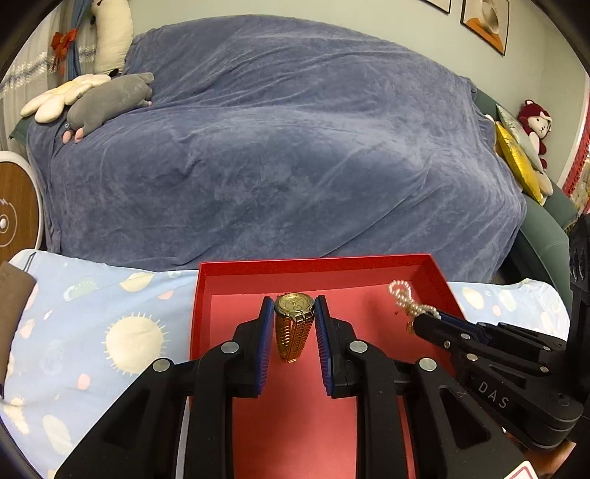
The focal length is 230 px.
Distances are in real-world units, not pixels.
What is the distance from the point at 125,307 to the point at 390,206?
66.2 centimetres

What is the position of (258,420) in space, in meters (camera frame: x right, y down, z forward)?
(-0.030, 0.136, 0.140)

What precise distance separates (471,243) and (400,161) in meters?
0.46

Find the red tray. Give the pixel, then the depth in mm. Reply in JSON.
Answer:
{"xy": [307, 423], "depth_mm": 143}

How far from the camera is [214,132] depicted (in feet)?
1.79

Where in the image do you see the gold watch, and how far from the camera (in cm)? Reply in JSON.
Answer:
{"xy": [291, 326], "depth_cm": 12.3}

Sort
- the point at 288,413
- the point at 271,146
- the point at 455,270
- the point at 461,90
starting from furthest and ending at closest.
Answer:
the point at 461,90
the point at 455,270
the point at 271,146
the point at 288,413

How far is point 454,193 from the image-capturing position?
2.035ft

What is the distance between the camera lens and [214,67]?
717 millimetres

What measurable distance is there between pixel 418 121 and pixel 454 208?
0.46m

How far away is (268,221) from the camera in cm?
63.8

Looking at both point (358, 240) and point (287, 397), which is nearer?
point (287, 397)

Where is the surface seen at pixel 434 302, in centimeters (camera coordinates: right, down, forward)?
(15.4, 6.2, 21.7)

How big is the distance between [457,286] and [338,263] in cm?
21.4

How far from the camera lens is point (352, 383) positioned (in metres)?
0.06

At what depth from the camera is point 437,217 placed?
64.9 cm

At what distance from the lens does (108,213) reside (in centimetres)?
57.6

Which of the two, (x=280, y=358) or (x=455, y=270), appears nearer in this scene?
(x=280, y=358)

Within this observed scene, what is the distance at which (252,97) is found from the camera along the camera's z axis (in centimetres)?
73.5
